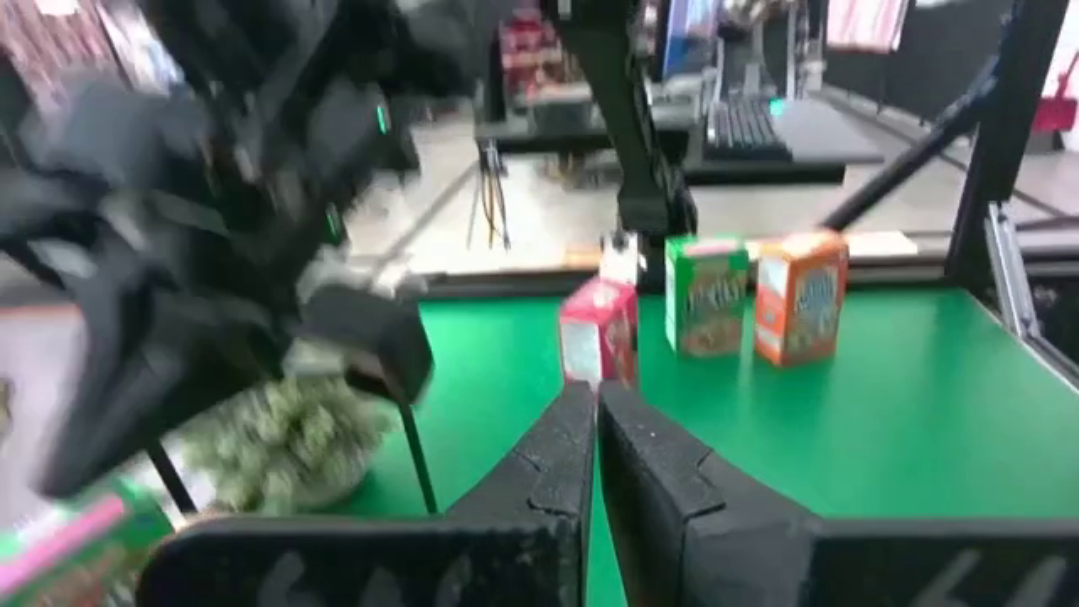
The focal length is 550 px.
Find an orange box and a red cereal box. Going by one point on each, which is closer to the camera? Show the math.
Orange box: pixel (803, 260), depth ≈ 50.5 cm
Red cereal box: pixel (597, 314), depth ≈ 44.9 cm
Depths: 44.9 < 50.5
Closer: red cereal box
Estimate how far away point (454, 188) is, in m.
4.28
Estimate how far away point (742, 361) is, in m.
0.57
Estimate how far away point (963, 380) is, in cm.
50.7
